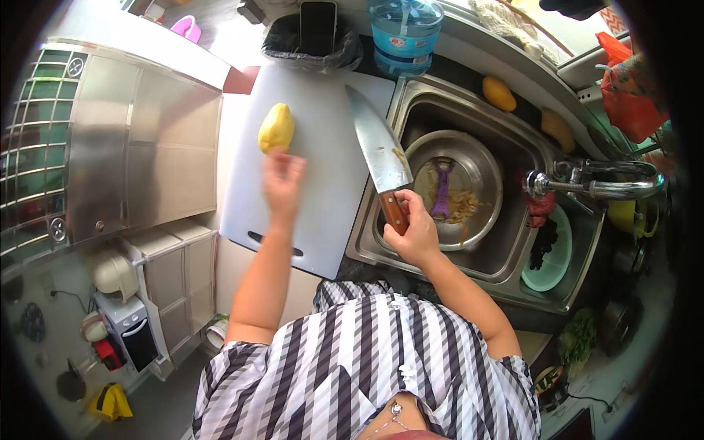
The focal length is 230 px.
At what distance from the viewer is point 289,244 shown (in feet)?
1.208

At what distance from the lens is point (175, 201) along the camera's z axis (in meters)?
1.053

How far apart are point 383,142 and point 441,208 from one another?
34.1 centimetres

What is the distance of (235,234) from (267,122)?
274mm

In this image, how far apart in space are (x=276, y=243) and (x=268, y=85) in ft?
1.187

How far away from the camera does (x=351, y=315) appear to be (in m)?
0.245

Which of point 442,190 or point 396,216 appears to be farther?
point 442,190

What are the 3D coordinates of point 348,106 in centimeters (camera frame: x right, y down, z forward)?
(1.9, -23.2, 41.1)

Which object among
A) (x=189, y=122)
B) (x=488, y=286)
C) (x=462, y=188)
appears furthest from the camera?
(x=189, y=122)

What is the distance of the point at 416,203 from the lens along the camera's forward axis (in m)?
0.337

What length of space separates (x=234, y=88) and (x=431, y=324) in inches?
66.91

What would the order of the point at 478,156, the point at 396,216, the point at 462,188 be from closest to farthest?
the point at 396,216
the point at 478,156
the point at 462,188

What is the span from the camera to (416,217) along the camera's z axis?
1.100 ft

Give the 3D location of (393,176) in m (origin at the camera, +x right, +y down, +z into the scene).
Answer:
(0.097, -0.082, 0.390)

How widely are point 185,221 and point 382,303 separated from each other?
138.9 centimetres

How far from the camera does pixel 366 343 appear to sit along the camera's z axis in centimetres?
21.4

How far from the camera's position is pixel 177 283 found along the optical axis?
1.100 meters

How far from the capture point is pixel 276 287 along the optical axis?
0.340m

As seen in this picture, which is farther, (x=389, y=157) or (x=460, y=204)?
(x=460, y=204)

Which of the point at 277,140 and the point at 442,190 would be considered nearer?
the point at 277,140

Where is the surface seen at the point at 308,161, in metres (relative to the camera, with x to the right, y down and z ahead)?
(-0.064, -0.128, 0.460)

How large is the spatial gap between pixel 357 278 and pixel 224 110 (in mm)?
1485

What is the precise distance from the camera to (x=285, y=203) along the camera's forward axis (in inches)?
13.63
